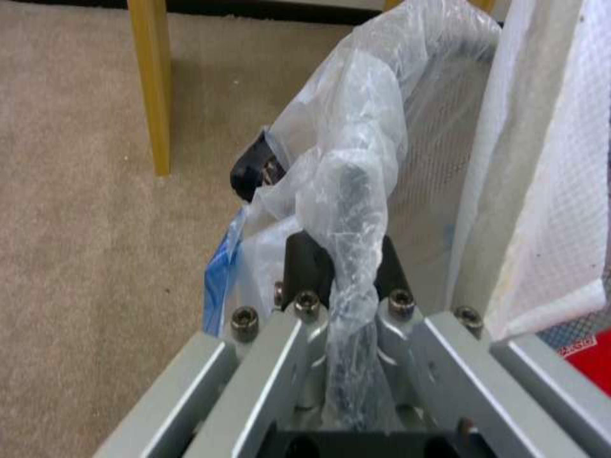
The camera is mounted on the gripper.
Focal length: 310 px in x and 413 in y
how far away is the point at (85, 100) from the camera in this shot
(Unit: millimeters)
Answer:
About 709 millimeters from the camera.
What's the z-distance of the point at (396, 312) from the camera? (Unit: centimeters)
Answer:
It's roughly 9.7 centimeters from the lens.
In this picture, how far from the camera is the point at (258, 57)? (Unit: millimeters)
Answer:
About 948 millimeters from the camera.
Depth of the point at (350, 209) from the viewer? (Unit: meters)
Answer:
0.111 meters or so.
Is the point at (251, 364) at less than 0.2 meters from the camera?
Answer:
yes
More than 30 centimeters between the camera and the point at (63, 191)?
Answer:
yes
